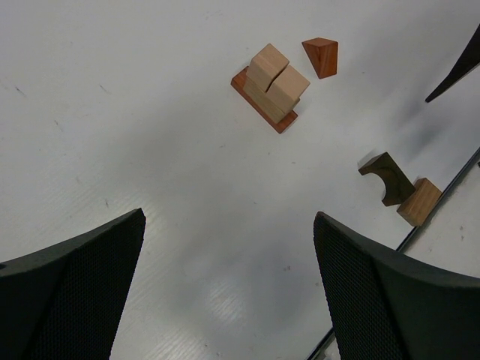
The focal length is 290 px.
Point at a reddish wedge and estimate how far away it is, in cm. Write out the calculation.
Location: (320, 57)
Opposite edges: (318, 37), (330, 75)
Size in the image = sqrt((330 - 318)^2 + (75 - 37)^2) = 40 px
True size ≈ 5.5 cm
Depth = focal length * true size / size in the image = 290 * 5.5 / 40 = 39.9 cm
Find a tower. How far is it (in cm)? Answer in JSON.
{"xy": [276, 88], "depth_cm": 30.4}
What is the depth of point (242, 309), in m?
0.318
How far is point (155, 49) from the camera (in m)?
0.361
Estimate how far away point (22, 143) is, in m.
0.310
